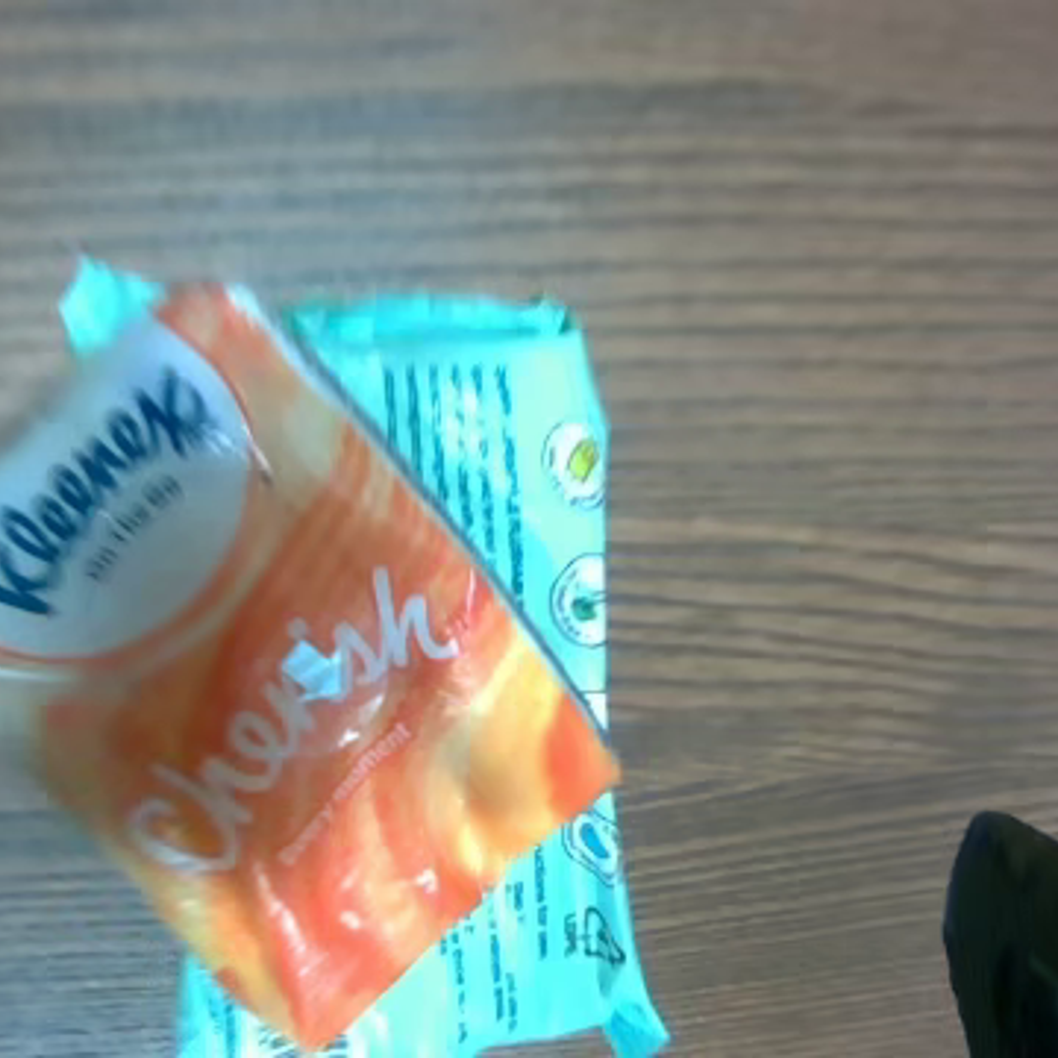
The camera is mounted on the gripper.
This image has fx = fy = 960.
[INFO] the orange Kleenex pack @ <192, 592> physical width: 0.050 metres.
[INFO] further back: the teal packet @ <459, 368> or the orange Kleenex pack @ <192, 592>: The teal packet.
